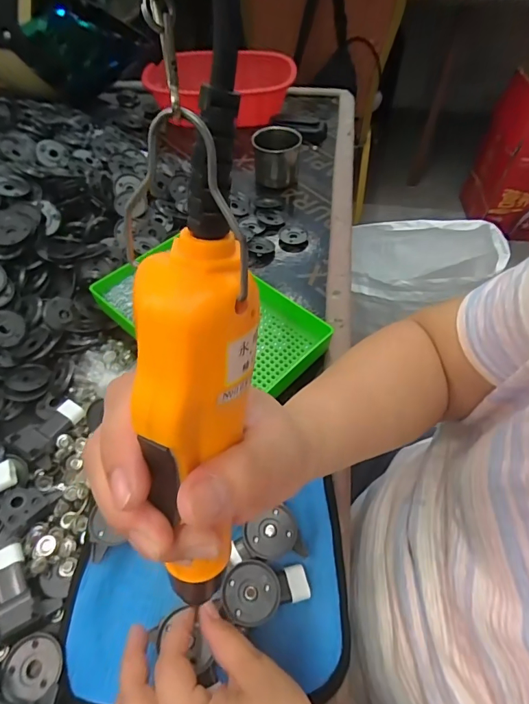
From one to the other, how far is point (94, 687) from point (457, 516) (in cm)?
28.3

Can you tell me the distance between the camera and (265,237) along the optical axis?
60.3 cm

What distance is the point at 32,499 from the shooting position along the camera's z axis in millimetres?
349

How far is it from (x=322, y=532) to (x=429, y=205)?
88.85 inches

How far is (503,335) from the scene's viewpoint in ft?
0.88

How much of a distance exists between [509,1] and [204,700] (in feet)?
7.15

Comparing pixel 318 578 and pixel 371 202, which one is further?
pixel 371 202

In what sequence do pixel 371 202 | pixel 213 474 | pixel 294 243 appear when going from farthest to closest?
pixel 371 202 > pixel 294 243 > pixel 213 474

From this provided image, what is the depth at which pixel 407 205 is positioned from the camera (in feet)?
7.23

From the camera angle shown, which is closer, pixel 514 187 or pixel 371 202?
pixel 514 187

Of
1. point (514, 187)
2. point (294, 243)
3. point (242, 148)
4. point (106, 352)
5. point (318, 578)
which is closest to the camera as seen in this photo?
point (318, 578)

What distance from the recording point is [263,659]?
240 mm

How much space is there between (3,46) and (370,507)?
946 mm

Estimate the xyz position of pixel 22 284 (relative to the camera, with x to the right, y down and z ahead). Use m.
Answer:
(-0.279, -0.078, 0.488)

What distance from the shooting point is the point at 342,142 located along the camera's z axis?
2.616ft

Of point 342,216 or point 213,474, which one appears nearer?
point 213,474

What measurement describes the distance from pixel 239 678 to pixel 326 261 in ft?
1.55

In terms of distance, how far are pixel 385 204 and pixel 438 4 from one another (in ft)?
2.67

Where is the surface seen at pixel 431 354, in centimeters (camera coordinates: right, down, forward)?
(12.2, 0.2, 30.7)

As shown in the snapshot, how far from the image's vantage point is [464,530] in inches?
10.86

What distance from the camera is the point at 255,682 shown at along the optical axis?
22.7 cm

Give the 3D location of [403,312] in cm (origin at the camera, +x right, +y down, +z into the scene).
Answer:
(27.0, -7.6, 81.8)

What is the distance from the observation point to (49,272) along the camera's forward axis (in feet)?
1.64
